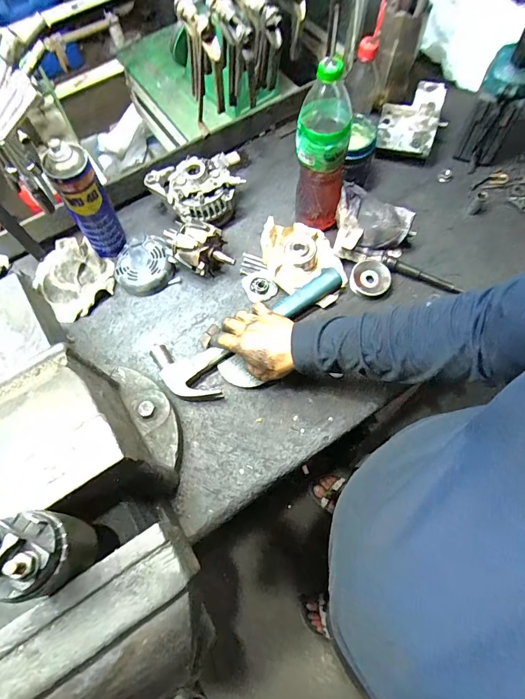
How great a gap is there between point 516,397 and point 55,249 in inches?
27.96

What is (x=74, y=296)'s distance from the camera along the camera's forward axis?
0.662 m

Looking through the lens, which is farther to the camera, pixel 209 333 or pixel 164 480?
pixel 209 333

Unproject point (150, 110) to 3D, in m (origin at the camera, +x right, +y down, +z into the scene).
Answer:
(-0.271, -0.577, 0.930)

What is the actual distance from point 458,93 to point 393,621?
911mm

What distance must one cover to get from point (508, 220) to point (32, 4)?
1800mm

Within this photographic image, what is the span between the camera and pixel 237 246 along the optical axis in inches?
27.27

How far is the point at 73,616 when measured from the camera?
273mm

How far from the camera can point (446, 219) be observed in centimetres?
72.6

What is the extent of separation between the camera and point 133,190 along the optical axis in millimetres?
692

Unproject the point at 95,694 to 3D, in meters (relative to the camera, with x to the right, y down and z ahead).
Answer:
(-0.118, 0.243, 0.272)

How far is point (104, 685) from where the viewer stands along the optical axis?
273 millimetres

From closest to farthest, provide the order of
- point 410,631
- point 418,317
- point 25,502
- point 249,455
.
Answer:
point 410,631
point 25,502
point 418,317
point 249,455

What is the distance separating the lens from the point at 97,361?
0.621 m

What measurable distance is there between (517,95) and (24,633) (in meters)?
0.946

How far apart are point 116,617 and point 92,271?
550 mm

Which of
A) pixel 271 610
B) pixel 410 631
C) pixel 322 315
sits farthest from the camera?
pixel 271 610

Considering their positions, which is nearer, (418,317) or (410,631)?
(410,631)

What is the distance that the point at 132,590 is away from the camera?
0.912 ft

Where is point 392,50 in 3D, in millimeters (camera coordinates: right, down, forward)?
(237, -548, 706)

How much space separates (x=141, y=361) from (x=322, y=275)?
32.8 centimetres

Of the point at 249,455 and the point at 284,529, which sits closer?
the point at 249,455

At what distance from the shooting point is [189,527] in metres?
0.527
